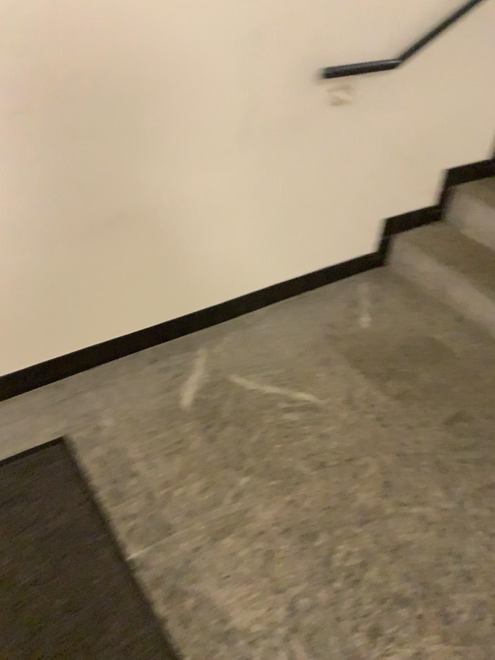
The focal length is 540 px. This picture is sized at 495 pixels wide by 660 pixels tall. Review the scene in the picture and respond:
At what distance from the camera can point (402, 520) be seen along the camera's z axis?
147cm

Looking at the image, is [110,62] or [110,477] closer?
[110,62]

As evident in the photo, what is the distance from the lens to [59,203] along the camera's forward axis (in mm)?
1491

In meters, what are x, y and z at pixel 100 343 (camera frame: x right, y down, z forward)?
(-0.50, 0.07, 1.84)

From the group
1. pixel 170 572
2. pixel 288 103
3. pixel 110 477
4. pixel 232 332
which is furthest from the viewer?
pixel 232 332

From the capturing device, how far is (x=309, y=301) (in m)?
2.24

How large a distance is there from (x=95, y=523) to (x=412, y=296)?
1555 millimetres

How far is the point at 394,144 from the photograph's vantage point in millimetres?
2061

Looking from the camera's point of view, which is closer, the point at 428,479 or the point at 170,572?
the point at 170,572

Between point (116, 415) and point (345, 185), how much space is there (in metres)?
1.18

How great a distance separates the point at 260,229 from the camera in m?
1.95

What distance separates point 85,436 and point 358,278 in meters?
1.34

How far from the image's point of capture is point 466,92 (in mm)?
2121

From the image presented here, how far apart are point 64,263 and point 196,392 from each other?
1.93 ft

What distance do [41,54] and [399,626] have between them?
1.57m

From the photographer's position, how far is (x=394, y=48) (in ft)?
5.81

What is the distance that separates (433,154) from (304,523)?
5.13 ft

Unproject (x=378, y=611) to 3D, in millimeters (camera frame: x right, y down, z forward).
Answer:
(314, 682, 1285)

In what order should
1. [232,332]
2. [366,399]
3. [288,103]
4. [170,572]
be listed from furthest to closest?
[232,332] > [366,399] > [288,103] > [170,572]

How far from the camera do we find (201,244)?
6.05ft

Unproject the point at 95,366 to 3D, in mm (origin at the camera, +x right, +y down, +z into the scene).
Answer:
(-519, 148, 1865)

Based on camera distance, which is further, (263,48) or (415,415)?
(415,415)

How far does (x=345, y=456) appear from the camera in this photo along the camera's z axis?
1.64 metres
